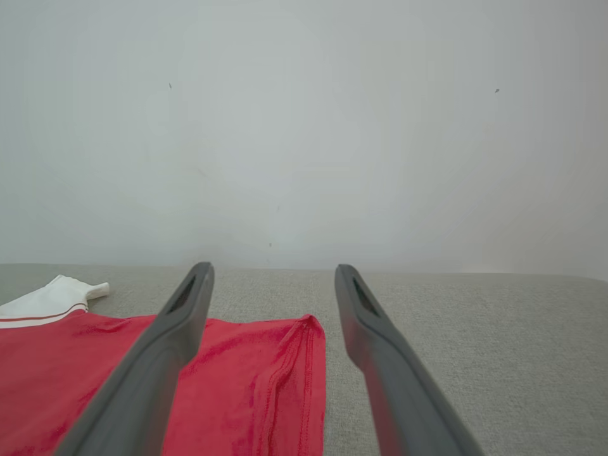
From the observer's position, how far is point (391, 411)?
6.3 cm

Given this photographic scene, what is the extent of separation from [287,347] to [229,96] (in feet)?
1.498

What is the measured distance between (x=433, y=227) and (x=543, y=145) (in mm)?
225

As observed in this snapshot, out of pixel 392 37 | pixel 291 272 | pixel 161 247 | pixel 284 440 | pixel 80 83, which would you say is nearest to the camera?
pixel 284 440

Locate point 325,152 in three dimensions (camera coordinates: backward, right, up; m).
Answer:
(-0.591, 0.038, 0.141)

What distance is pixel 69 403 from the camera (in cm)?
22.8

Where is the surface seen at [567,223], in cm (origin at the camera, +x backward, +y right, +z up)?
(-62.2, 49.8, 0.8)

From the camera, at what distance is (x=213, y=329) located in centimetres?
30.5

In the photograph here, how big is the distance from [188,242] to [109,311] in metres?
0.375

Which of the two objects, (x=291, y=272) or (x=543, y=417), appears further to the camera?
(x=291, y=272)

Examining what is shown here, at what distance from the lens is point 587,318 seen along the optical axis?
340mm

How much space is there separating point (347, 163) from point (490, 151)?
0.812ft

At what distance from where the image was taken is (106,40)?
52.4 cm

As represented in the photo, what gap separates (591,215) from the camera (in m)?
0.611

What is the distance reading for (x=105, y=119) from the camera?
0.588 meters

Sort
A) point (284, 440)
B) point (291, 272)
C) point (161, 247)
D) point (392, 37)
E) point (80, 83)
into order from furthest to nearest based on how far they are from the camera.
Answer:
point (161, 247) > point (80, 83) > point (392, 37) > point (291, 272) > point (284, 440)

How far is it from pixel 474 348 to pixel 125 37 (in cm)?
69.2

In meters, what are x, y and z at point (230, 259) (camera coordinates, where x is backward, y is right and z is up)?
(-0.721, -0.175, -0.073)

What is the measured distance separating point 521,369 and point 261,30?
566mm

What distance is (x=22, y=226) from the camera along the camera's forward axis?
728 mm

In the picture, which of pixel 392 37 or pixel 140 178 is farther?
pixel 140 178

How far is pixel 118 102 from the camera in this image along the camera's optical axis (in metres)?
0.571

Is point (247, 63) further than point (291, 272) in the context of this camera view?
Yes
